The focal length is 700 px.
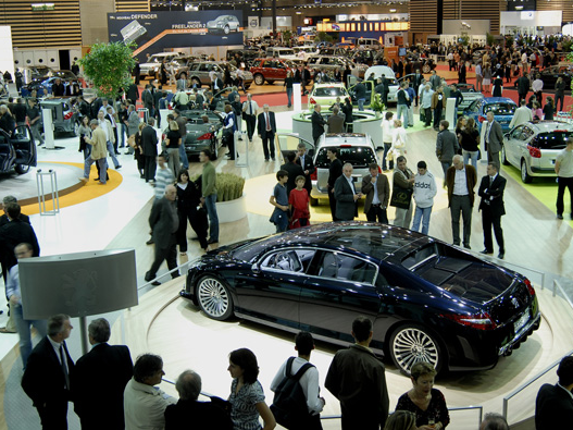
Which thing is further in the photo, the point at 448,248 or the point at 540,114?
the point at 540,114

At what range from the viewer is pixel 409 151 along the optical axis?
19013 mm

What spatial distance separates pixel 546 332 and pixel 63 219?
9.40m

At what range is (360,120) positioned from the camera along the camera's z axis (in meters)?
18.7

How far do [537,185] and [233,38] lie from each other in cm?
3079

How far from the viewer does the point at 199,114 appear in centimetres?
1945

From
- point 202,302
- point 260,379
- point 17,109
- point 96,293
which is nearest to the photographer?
point 96,293

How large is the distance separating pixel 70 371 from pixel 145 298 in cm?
332

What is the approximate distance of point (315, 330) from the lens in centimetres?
738

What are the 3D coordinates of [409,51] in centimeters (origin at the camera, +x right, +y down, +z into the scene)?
(825, -1095, 4701)

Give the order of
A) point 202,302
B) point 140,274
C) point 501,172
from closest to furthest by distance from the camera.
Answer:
point 202,302, point 140,274, point 501,172

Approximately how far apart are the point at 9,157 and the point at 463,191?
10256mm

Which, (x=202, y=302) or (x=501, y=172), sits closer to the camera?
(x=202, y=302)

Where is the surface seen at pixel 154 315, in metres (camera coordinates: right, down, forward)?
(-1.57, 1.19, 8.44)

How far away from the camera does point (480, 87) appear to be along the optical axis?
3267cm

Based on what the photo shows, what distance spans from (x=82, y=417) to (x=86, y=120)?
39.7 ft

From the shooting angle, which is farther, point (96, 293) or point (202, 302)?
point (202, 302)

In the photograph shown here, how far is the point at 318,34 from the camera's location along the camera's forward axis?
221 feet

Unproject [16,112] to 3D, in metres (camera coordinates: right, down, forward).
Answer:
(-7.54, -2.86, 19.95)

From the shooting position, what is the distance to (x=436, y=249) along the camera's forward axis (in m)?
7.79

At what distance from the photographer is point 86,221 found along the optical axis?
1354 cm

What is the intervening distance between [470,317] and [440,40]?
159ft

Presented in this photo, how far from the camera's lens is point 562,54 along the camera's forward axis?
1551 inches
